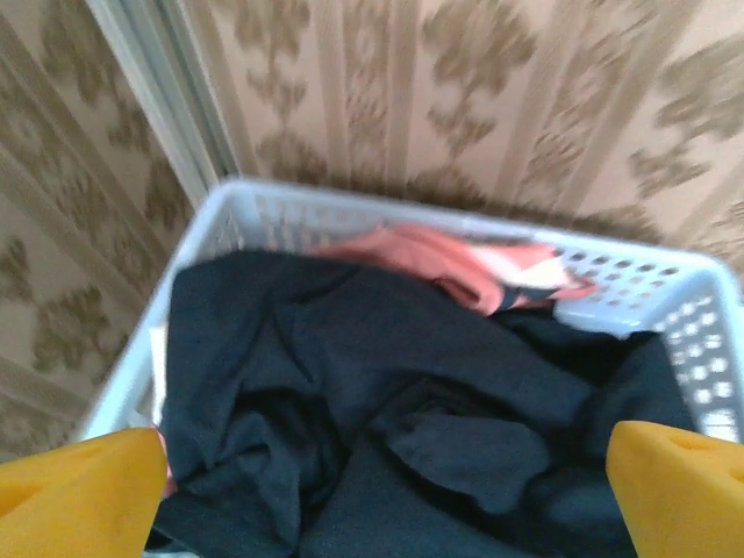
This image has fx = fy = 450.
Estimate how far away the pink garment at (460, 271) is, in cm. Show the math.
True span ≈ 18.6 cm
Edge pixels: (319, 250), (593, 291)
Apparent span = √((593 - 319)² + (291 - 250)²) = 277 px
Distance from the camera = focal length · true span / apparent span = 450 · 18.6 / 277 = 30.2 cm
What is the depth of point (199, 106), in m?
0.364
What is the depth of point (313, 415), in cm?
25.2
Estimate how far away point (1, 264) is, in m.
0.263
